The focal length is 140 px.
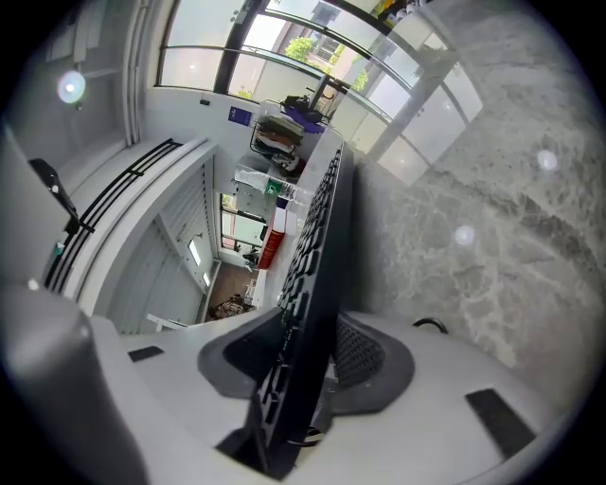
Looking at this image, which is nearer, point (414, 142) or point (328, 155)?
point (414, 142)

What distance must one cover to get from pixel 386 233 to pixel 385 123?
0.150 metres

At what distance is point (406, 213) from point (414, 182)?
0.087 ft

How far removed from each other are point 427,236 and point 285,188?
519 mm

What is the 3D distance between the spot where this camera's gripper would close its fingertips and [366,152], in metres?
0.198

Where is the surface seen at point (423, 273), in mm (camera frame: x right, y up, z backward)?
(68, -18, -67)

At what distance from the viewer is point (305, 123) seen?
2.032 metres

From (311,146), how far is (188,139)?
2839 mm

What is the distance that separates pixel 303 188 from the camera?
44.2 centimetres

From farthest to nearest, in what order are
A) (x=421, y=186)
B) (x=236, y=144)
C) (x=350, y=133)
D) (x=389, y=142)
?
(x=236, y=144) → (x=350, y=133) → (x=389, y=142) → (x=421, y=186)

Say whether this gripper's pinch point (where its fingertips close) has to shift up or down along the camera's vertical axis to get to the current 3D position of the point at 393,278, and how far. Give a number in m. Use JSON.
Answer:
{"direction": "up", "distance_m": 0.027}

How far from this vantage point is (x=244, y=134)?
2.401m

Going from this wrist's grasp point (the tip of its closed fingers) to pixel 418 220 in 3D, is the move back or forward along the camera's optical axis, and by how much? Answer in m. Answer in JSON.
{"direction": "back", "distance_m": 0.027}

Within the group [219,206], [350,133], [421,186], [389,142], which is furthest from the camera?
[219,206]

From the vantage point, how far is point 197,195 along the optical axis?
306.4cm

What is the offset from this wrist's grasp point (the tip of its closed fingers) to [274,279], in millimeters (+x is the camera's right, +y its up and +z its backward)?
(-98, -82, -373)

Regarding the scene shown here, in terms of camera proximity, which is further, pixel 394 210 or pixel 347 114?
pixel 347 114

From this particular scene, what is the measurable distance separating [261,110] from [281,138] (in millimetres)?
635

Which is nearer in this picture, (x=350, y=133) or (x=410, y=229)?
(x=410, y=229)

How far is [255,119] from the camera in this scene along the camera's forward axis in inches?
86.09

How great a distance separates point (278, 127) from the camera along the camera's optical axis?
2.072m

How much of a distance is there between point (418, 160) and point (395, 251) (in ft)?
0.251

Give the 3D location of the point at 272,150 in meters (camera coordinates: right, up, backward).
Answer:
(-0.609, 1.722, -2.406)

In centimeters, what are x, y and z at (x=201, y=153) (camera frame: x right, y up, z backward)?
(-203.4, 171.8, -219.6)

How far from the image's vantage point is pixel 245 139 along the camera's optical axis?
8.130ft

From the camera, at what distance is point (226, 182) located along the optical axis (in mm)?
3306

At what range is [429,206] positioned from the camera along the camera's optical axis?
7.4cm
